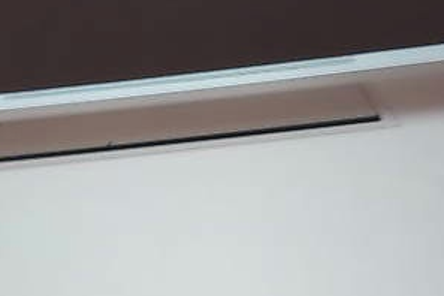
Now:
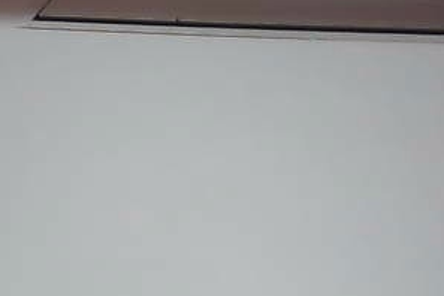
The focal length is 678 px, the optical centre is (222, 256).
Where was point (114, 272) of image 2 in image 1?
out of view
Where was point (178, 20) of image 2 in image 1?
[110, 144]
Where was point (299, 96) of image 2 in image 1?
[225, 205]
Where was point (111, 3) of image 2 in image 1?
[47, 136]
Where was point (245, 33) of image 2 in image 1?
[172, 148]
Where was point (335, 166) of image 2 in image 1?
[263, 270]
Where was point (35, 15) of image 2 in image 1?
out of view
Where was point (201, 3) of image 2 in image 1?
[129, 124]
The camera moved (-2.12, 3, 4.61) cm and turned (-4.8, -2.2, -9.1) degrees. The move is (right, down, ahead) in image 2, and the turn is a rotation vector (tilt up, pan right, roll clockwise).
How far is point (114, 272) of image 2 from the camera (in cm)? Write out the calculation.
In image 1: out of view, so can't triangulate
Depth by eye ≈ 31.9 cm
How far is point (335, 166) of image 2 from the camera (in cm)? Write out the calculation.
In image 1: (263, 270)
Lens distortion: small
Corrected for the turn = (263, 270) rotated by (4.8, 2.2, 9.1) degrees = (291, 222)
Shift in y = 222 − 166 = 56 px
Pixels from centre = 222 − 256 = -34 px
Depth = (focal length × move down − pixels from centre × move ahead) ÷ shift = (678 × 3 − (-34) × 4.61) ÷ 56 = (2034 − (-156.74)) ÷ 56 = 2190.74 ÷ 56 = 39.1 cm
